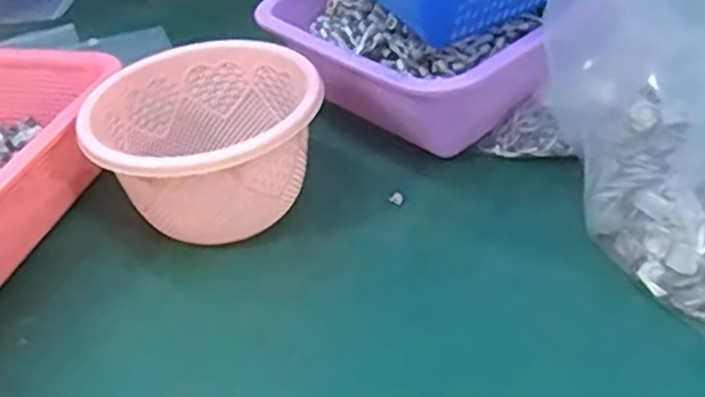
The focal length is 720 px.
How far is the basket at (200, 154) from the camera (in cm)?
48.3
